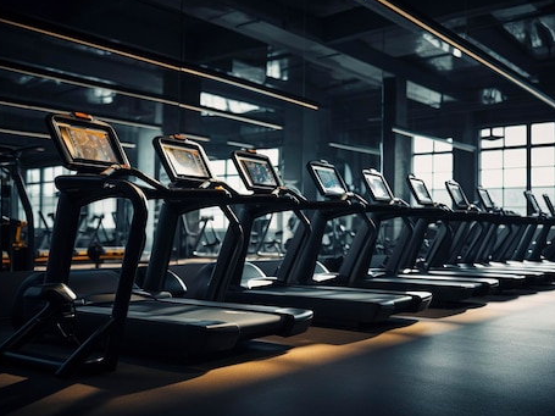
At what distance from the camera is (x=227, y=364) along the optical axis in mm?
3388

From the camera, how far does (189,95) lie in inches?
307

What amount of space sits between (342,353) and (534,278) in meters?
4.68

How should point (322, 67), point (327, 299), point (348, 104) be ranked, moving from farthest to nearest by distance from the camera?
point (348, 104) → point (322, 67) → point (327, 299)

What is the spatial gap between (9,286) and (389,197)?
3.50m

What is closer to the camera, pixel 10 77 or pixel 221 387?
pixel 221 387

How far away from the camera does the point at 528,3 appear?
840 centimetres

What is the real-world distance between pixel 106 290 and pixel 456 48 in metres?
4.55

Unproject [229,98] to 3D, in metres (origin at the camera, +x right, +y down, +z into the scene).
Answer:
(-0.67, -1.56, 9.13)

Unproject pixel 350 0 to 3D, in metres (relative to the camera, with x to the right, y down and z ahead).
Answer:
(1.09, -3.08, 9.45)

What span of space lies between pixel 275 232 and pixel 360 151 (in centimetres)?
265

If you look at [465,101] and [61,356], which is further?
[465,101]

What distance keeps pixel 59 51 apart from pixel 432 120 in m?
10.5

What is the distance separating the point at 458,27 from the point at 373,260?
13.0 feet

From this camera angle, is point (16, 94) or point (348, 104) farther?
point (348, 104)

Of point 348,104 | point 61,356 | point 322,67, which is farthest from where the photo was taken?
point 348,104

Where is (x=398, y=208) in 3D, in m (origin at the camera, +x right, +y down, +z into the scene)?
(1.09, 0.00, 5.74)

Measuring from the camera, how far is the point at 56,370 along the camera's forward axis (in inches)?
121

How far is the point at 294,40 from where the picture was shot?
9850 millimetres

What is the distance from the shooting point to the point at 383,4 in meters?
5.59

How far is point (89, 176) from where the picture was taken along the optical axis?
339cm

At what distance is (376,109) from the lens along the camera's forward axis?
1400 cm

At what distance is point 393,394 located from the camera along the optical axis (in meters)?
2.70
